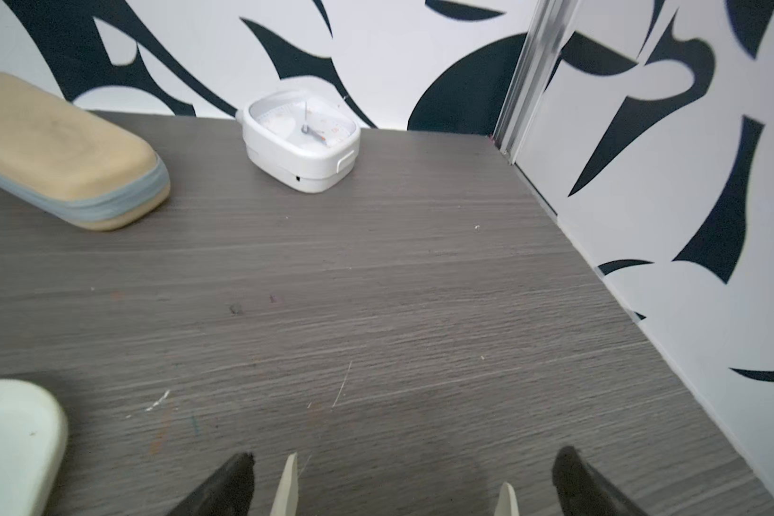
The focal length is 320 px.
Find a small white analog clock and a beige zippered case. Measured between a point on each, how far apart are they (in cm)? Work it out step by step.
Small white analog clock: pixel (303, 137), depth: about 27.9 cm
Beige zippered case: pixel (63, 147), depth: about 20.3 cm
Difference across the image: about 13.4 cm
Depth difference = 27.9 - 20.3 = 7.6 cm
Distance = sqrt(difference across the image^2 + depth difference^2) = sqrt(13.4^2 + 7.6^2) = 15.4 cm
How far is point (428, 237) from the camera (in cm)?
28.2
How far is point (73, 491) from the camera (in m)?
0.133
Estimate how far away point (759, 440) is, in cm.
24.3
